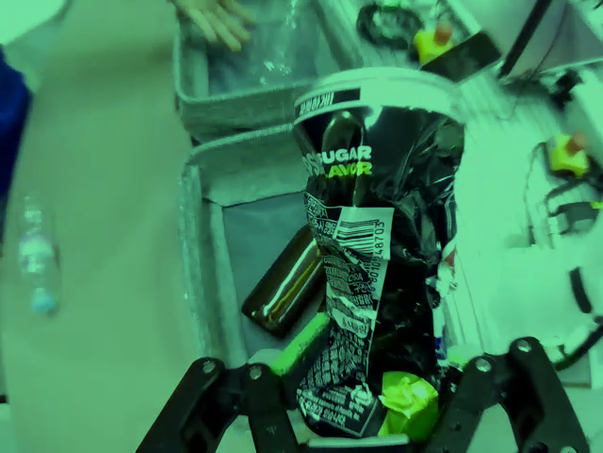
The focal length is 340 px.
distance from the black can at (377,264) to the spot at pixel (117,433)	40.2 cm
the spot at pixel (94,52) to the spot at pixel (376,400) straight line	72.7 cm
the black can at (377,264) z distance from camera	10.5 cm
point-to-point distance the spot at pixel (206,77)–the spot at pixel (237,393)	47.2 cm
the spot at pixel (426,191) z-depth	9.9 cm
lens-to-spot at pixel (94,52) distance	51.9 cm
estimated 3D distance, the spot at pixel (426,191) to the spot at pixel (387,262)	2.5 cm
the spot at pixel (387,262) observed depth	10.4 cm
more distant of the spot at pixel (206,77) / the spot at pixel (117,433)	The spot at pixel (206,77)
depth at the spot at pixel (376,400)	10.5 cm
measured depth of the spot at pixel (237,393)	10.7 cm
